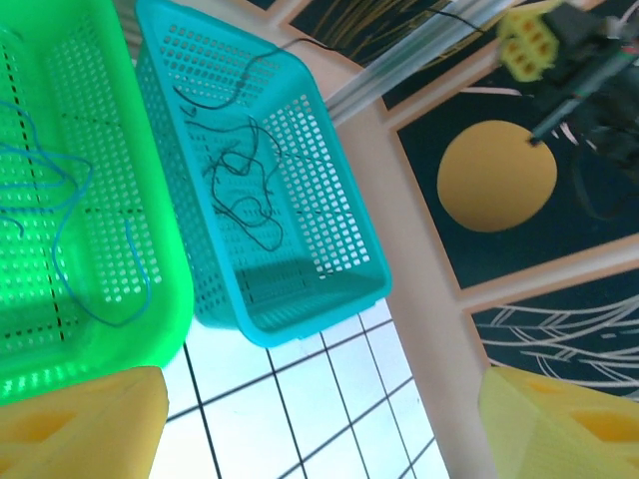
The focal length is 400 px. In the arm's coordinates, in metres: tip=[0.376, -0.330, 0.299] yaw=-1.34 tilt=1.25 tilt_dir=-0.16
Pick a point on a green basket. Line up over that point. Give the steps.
Green basket: pixel (67, 77)
Going straight down, the gripper lands: left of the image
Error right in the image ≈ -0.075 m, ignoring height (the point only appears right of the landing spot because of the viewpoint)
Error up in the image ≈ 0.293 m
Image right, in the arm's axes = (cos(yaw), sin(yaw)) = (cos(-1.34), sin(-1.34)) = (0.229, -0.973)
Image up, in the arm's axes = (-sin(yaw), cos(yaw)) = (0.973, 0.229)
Move = error right × image right + error up × image up = -0.075 × (0.229, -0.973) + 0.293 × (0.973, 0.229) = (0.268, 0.140) m
Goal = tip + move = (0.376, -0.330) + (0.268, 0.140) = (0.644, -0.190) m
Length of the move = √(0.268² + 0.140²) = 0.302 m
Already lined up (within 0.02 m)? 0.302 ≥ 0.02, so no
